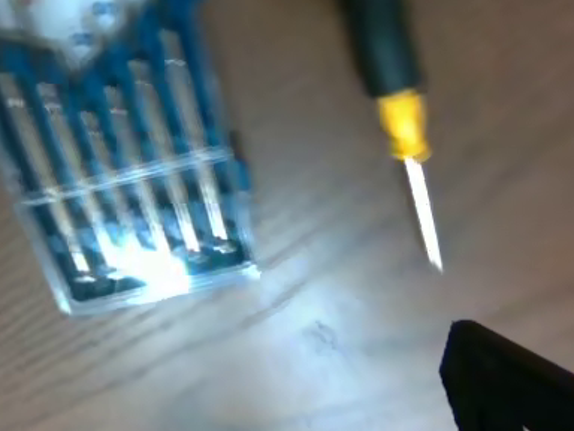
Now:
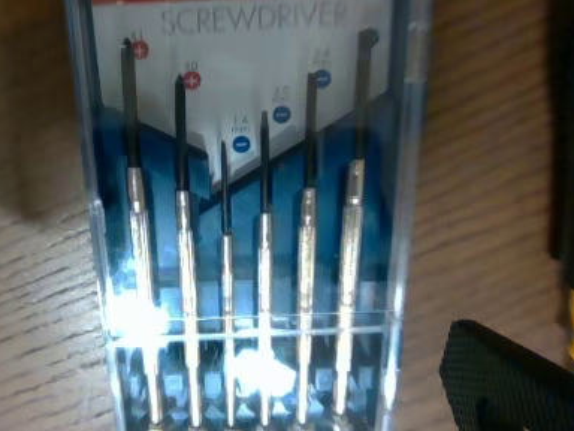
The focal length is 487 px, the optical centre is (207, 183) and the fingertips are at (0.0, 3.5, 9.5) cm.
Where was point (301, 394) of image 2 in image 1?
[186, 227]
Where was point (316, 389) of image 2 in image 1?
[197, 224]
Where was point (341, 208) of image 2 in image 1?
[166, 70]
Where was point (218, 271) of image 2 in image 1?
[89, 139]
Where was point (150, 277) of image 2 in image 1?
[42, 156]
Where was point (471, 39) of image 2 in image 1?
out of view
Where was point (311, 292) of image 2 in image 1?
[166, 140]
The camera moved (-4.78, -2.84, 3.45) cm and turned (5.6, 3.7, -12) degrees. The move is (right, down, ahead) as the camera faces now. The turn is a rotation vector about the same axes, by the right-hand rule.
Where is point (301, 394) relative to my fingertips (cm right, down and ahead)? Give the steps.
Same point in image 1: (186, 227)
Lens distortion: small
Corrected for the turn = (186, 227) rotated by (-5.6, -3.7, 12) degrees = (140, 267)
Parallax in x = 140 - 301 = -161 px
Pixels from centre = 140 - 207 = -67 px
Depth = (focal length × move right - pixels from centre × move ahead) / parallax = (487 × (-4.78) - (-67) × 3.45) / (-161) = (-2327.86 - (-231.15)) / (-161) = -2096.71 / (-161) = 13.0 cm
Right of the camera = (x - centre x) × depth / focal length = (301 - 207) × 13.0 / 487 = 2.5 cm
Down from the camera = (y - centre y) × depth / focal length = (394 - 183) × 13.0 / 487 = 5.6 cm
Offset = (right, down, depth) - fingertips = (2.5, 5.6, 13.0) - (0.0, 3.5, 9.5) = (2.5, 2.1, 3.5) cm
Would closing now pinch that exact spot? no
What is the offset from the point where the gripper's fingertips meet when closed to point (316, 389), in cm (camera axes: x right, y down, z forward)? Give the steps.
Same point in image 1: (197, 224)
Lens distortion: small
Corrected for the turn = (197, 224) rotated by (-5.6, -3.7, 12) degrees = (152, 266)
Parallax in x = 152 - 316 = -164 px
Pixels from centre = 152 - 207 = -55 px
Depth = (focal length × move right - pixels from centre × move ahead) / parallax = (487 × (-4.78) - (-55) × 3.45) / (-164) = (-2327.86 - (-189.75)) / (-164) = -2138.11 / (-164) = 13.0 cm
Right of the camera = (x - centre x) × depth / focal length = (316 - 207) × 13.0 / 487 = 2.9 cm
Down from the camera = (y - centre y) × depth / focal length = (389 - 183) × 13.0 / 487 = 5.5 cm
Offset = (right, down, depth) - fingertips = (2.9, 5.5, 13.0) - (0.0, 3.5, 9.5) = (2.9, 2.0, 3.5) cm
Would closing now pinch that exact spot? no
